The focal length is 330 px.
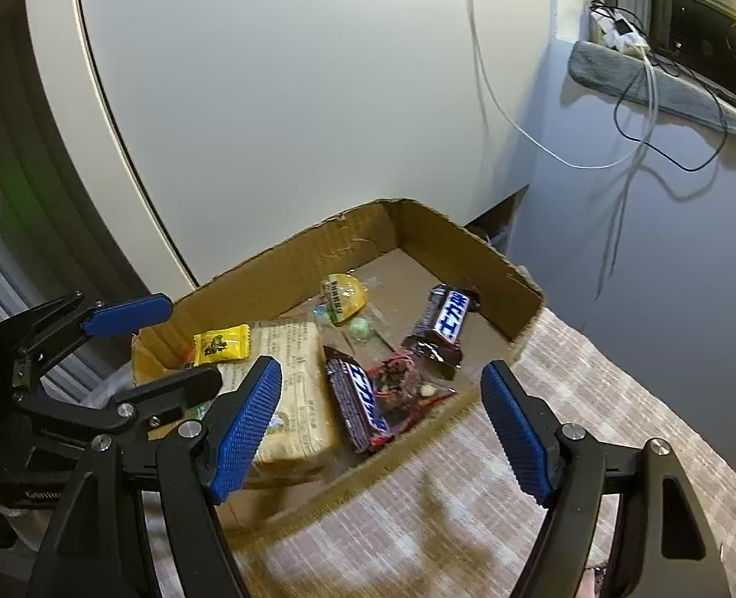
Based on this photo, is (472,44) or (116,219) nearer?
(116,219)

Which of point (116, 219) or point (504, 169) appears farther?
point (504, 169)

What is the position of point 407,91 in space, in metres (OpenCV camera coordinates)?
(0.041, -0.217, 0.298)

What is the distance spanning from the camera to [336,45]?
22.2 cm

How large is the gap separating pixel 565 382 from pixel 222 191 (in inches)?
12.22

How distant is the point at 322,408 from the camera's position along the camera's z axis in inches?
7.28

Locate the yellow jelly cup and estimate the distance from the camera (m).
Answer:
[343,296], 0.258 m

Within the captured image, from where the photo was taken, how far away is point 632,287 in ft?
1.611

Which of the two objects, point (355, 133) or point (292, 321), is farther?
point (355, 133)

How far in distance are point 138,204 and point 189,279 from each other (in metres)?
0.090

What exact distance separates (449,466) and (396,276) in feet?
0.539

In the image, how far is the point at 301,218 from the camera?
1.052ft

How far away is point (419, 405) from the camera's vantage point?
6.66 inches

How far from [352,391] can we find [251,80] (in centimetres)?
23.7

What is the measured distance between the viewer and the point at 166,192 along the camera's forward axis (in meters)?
0.217

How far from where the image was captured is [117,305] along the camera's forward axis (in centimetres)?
15.1

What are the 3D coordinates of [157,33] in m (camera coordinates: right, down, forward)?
(-0.147, -0.176, 0.135)

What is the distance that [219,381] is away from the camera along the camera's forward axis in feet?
0.428
